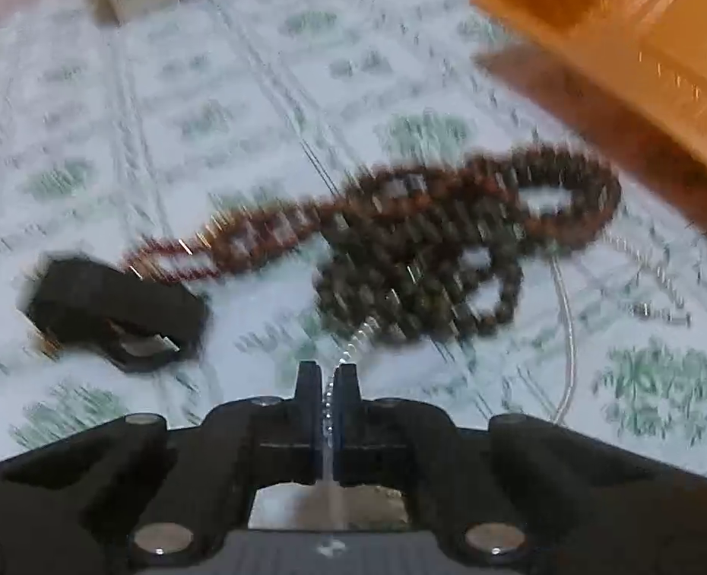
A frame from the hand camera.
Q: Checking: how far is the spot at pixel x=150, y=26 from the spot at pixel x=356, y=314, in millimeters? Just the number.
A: 376
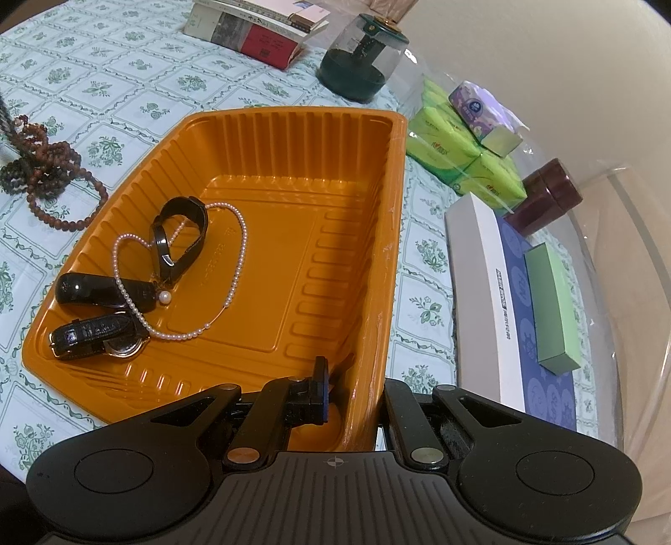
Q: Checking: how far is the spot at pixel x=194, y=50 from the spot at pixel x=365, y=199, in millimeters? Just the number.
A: 414
